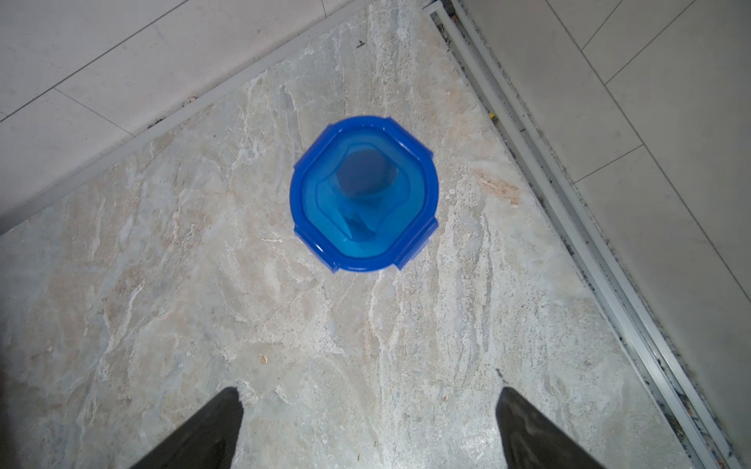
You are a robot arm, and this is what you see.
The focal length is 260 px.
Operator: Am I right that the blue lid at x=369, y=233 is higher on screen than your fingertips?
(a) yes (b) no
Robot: (a)
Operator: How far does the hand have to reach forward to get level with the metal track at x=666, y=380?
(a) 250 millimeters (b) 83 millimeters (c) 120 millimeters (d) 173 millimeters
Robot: (c)
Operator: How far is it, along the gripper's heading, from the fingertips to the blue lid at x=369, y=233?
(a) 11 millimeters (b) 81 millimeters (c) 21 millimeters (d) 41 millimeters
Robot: (b)
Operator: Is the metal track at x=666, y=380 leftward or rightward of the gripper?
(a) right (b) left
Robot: (a)
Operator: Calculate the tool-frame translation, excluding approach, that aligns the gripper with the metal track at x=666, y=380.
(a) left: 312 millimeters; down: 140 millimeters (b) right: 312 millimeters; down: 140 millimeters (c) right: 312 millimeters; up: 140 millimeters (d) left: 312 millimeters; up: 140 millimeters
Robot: (b)
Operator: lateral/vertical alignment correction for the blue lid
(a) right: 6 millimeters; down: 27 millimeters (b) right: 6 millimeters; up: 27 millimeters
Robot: (b)
